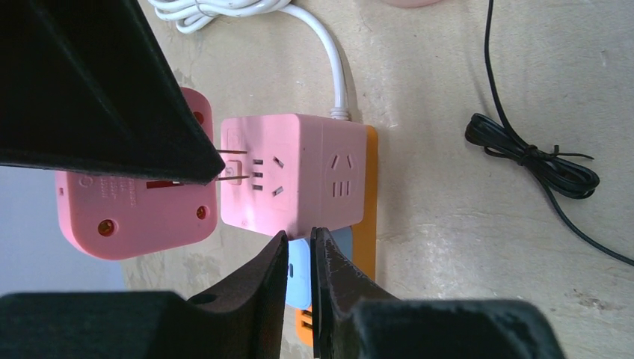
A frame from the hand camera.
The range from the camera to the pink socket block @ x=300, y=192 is 14.8 centimetres.
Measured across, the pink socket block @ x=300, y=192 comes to 7.8 centimetres.
